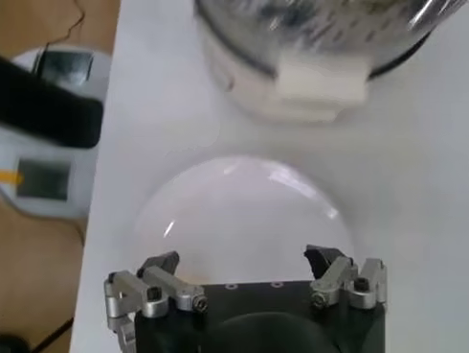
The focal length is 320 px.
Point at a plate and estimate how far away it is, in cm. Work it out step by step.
Pixel: (243, 216)
Endpoints: (138, 219), (341, 219)
Size in pixels = 341 - 138 = 203 px
Actual size ≈ 28.5 cm
Distance from the camera = focal length × actual size / size in pixels = 320 × 28.5 / 203 = 44.9 cm
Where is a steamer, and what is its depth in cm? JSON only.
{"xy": [320, 39], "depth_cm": 26.9}
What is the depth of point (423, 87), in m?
0.502
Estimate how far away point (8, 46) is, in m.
1.297
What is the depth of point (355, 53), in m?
0.275
